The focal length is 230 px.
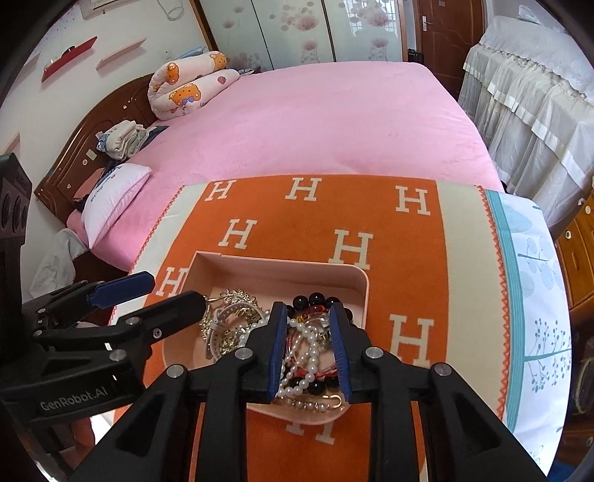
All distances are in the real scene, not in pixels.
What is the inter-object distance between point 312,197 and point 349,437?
28.2 centimetres

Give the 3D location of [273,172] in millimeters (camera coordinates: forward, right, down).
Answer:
(566, -87, -213)

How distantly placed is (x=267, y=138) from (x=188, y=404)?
0.764 m

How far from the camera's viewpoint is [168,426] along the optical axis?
0.130 ft

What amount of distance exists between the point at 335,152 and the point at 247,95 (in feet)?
3.107

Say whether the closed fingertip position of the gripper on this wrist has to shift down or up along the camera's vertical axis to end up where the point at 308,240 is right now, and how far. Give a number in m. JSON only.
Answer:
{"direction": "up", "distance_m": 0.052}

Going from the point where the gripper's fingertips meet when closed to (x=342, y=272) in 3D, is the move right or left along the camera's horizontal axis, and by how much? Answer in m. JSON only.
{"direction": "right", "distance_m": 0.030}

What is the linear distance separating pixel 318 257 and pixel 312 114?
0.705m

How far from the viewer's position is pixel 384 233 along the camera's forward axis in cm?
24.8

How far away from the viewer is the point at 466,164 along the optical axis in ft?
1.499

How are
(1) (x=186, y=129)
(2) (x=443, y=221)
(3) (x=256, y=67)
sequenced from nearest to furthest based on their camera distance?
(2) (x=443, y=221) → (1) (x=186, y=129) → (3) (x=256, y=67)

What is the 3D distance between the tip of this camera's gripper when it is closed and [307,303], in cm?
8.1

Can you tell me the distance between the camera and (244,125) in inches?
31.45

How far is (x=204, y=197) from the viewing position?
0.359 metres

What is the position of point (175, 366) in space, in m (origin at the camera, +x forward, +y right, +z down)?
(0.065, -0.047, 0.041)

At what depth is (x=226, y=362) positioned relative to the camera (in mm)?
69

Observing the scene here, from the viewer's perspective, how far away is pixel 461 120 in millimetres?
575

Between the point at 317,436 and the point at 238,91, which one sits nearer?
the point at 317,436

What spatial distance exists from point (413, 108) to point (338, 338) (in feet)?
2.924

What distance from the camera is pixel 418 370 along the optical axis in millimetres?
69

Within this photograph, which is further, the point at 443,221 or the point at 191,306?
the point at 443,221

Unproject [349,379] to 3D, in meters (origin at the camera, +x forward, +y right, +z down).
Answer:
(0.068, 0.015, 0.042)

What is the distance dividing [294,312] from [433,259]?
15.6cm

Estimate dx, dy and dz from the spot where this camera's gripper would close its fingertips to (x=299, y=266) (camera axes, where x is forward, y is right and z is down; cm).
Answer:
(6.9, -0.7, -2.6)

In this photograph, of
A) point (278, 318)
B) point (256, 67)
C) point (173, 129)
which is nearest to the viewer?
point (278, 318)

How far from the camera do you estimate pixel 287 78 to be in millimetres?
1151

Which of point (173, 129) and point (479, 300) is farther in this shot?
point (173, 129)
